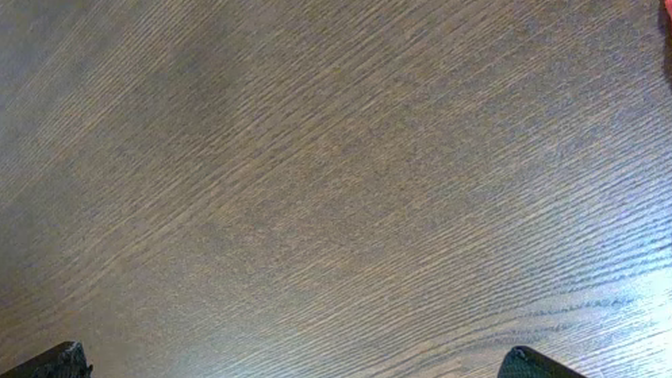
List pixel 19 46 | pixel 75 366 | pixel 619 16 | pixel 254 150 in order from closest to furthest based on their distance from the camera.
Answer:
pixel 75 366 < pixel 619 16 < pixel 254 150 < pixel 19 46

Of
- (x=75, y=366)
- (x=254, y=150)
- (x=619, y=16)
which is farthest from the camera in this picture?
(x=254, y=150)

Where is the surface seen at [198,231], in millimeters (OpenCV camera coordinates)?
(-98, 30, 303)

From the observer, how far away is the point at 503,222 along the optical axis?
0.258 m

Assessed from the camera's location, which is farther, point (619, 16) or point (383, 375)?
point (383, 375)

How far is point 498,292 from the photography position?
26.3 cm

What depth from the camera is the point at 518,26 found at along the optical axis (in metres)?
0.244

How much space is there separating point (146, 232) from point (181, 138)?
0.077 m

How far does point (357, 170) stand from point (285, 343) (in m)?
0.130

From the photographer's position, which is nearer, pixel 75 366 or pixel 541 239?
pixel 75 366

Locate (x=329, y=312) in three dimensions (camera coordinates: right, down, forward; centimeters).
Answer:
(-0.5, 8.2, 28.8)

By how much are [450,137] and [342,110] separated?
0.213 feet

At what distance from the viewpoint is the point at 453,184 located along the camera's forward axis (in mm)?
261

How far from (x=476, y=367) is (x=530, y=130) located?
14.4 centimetres

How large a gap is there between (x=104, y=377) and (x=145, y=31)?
276 mm

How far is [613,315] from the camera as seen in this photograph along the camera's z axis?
0.252 meters

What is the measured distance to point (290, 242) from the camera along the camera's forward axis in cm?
28.8

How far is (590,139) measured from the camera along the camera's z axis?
243 millimetres

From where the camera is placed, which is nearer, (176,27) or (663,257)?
(663,257)

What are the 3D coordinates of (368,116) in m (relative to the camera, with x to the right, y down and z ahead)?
(0.018, -0.043, 0.267)

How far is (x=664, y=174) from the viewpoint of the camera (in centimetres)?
23.8

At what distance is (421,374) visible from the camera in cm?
28.0

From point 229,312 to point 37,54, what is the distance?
0.243 metres
